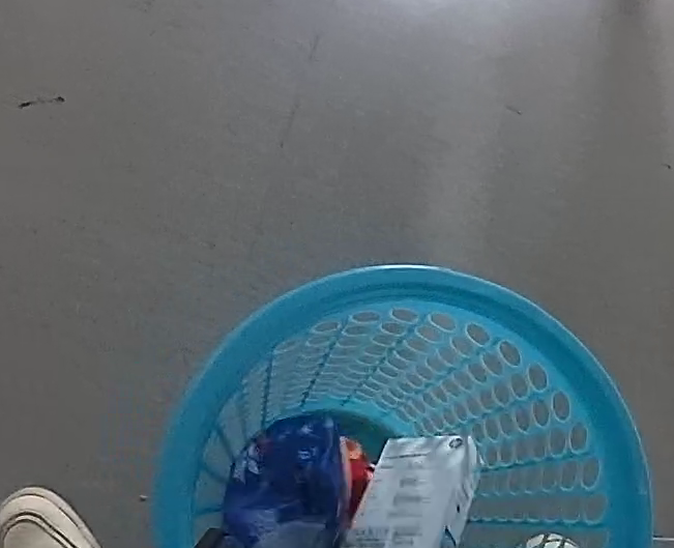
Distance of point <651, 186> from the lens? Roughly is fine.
Somewhere near 71 cm.
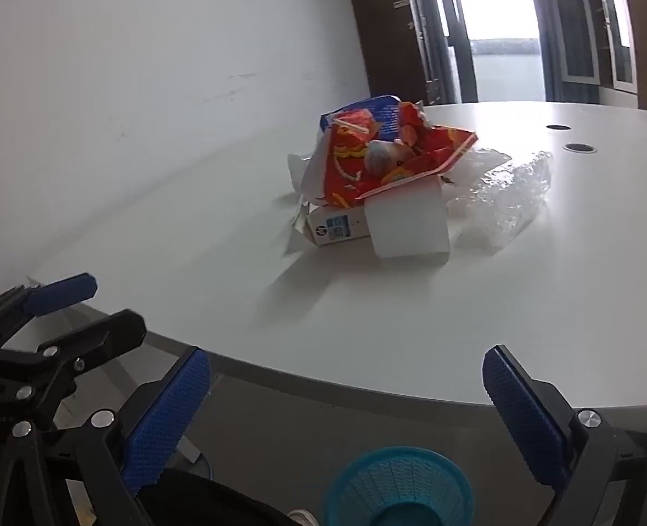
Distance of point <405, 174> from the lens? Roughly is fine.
Somewhere near 22 cm.
